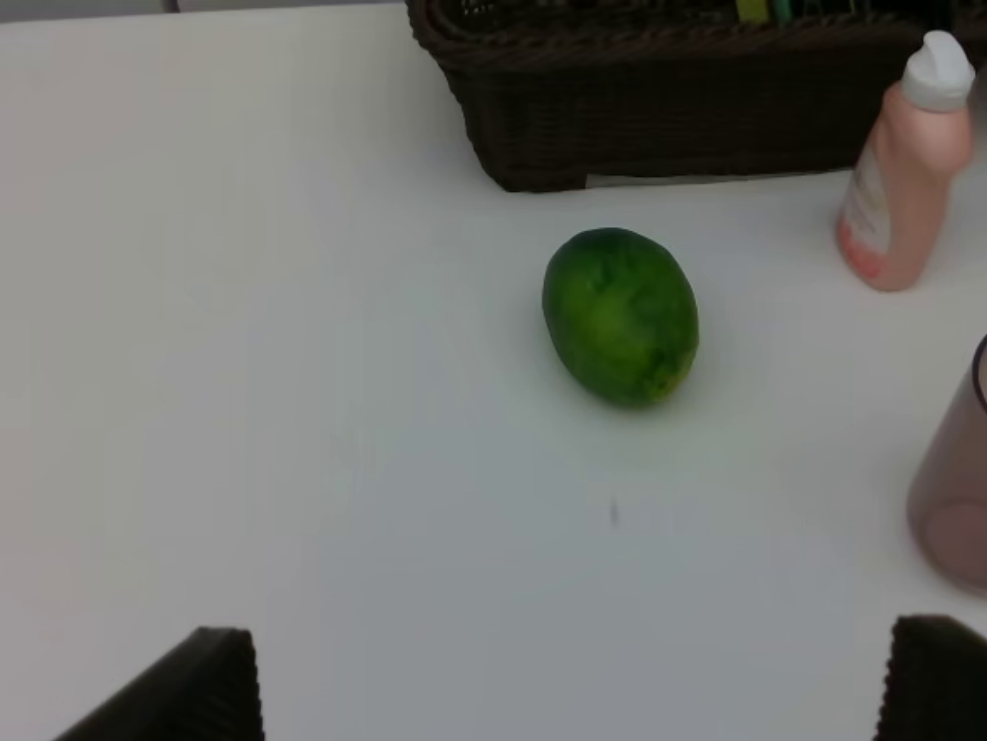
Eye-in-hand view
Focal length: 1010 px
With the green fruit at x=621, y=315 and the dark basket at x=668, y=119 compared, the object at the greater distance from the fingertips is the dark basket.
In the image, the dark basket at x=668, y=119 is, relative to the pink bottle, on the left.
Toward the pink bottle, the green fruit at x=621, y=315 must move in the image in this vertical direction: up.
